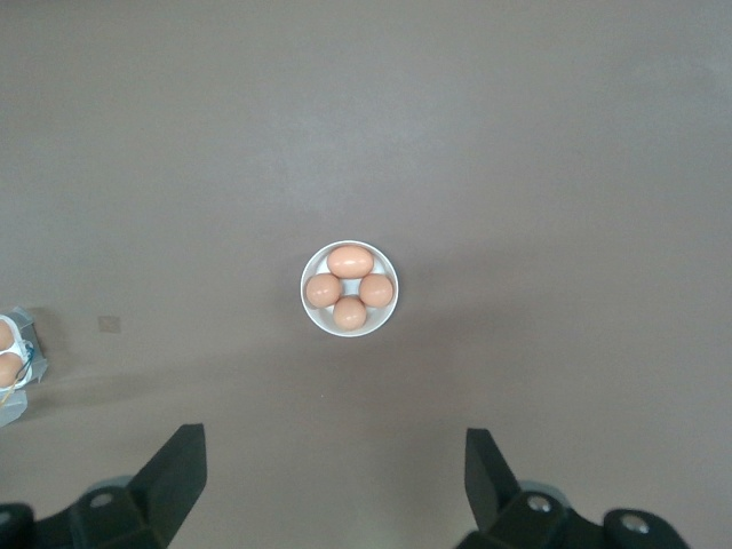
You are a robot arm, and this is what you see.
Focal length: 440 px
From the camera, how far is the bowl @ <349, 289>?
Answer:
57.3 centimeters
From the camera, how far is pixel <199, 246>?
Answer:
57.7 centimeters
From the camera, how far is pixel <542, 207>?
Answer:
57.0 centimeters
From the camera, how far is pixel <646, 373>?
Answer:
60.8 centimeters
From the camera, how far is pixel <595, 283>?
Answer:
58.7 centimeters
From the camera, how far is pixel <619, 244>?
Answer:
57.9 centimeters
